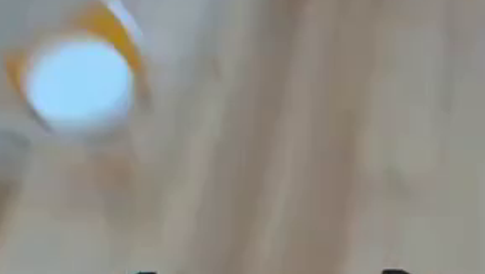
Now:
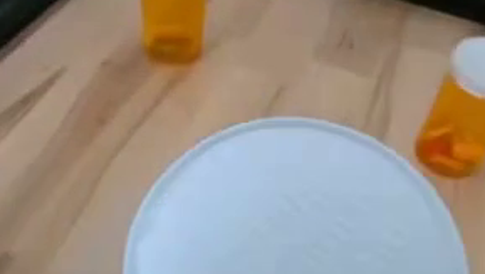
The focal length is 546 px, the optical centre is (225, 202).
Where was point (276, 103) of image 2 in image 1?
out of view
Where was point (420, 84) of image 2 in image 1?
out of view
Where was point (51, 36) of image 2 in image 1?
out of view
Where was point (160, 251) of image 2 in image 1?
moved
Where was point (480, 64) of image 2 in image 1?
out of view
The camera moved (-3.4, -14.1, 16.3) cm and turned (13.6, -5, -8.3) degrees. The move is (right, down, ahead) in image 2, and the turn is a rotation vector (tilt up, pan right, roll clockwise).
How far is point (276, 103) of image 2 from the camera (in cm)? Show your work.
In image 1: out of view, so can't triangulate
Depth: about 33.9 cm
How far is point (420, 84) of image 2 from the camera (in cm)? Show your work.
In image 1: out of view, so can't triangulate
Depth: about 36.2 cm
